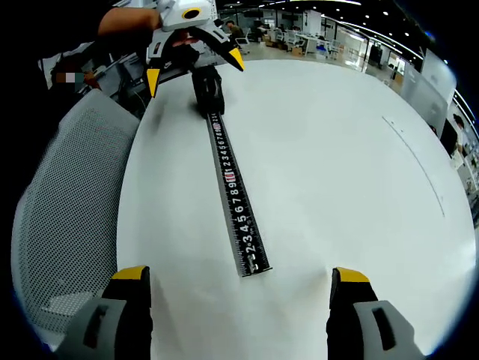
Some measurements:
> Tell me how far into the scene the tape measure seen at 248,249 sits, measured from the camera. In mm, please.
The depth is 133 mm.
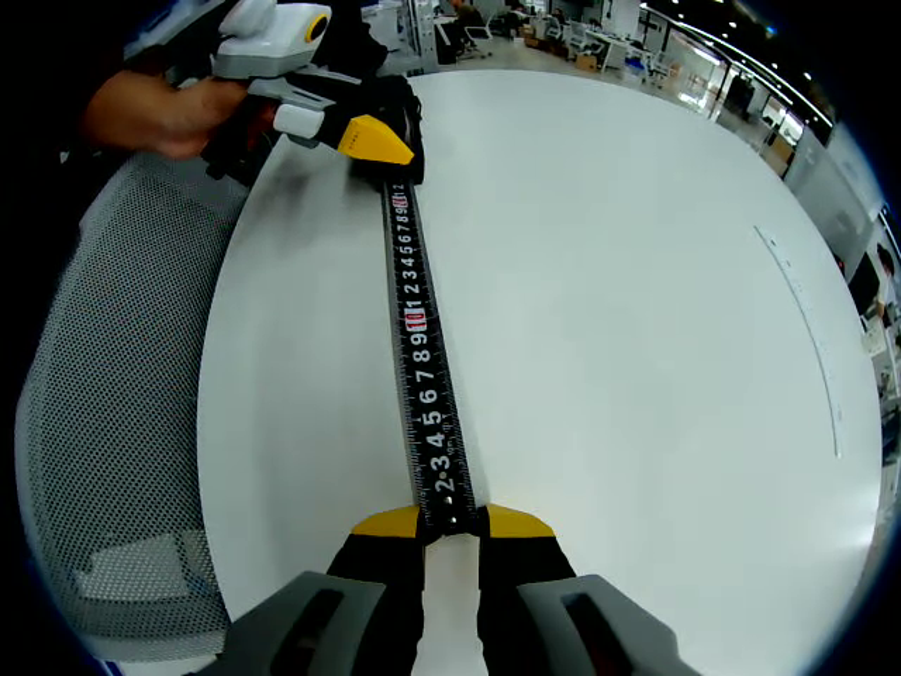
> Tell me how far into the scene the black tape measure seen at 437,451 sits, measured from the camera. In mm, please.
The depth is 113 mm.
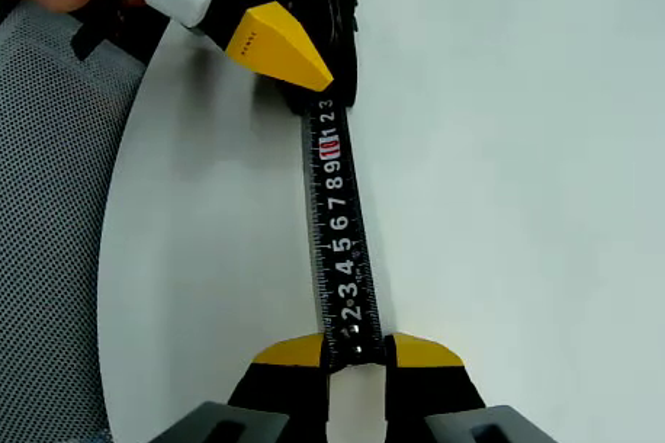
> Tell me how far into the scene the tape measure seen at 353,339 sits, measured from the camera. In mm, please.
The depth is 103 mm.
